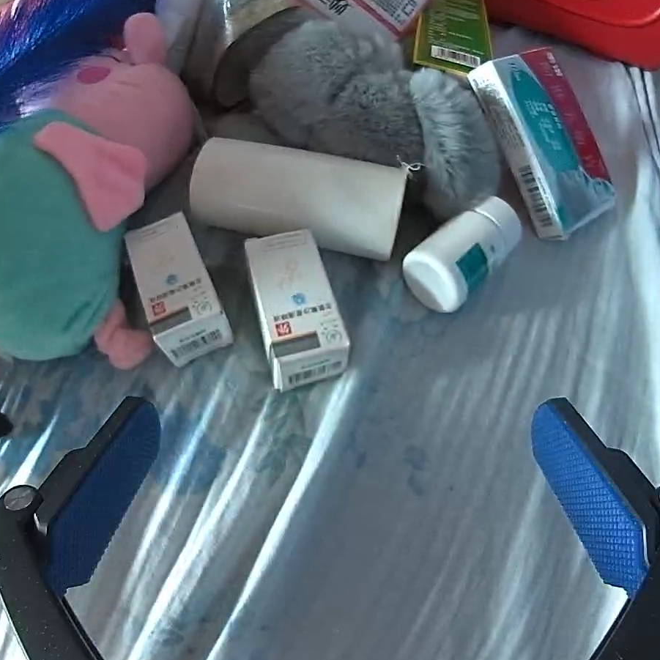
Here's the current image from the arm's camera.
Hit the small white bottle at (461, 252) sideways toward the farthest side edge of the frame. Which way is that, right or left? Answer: Left
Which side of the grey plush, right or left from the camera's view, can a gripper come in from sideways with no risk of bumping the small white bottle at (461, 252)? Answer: Left
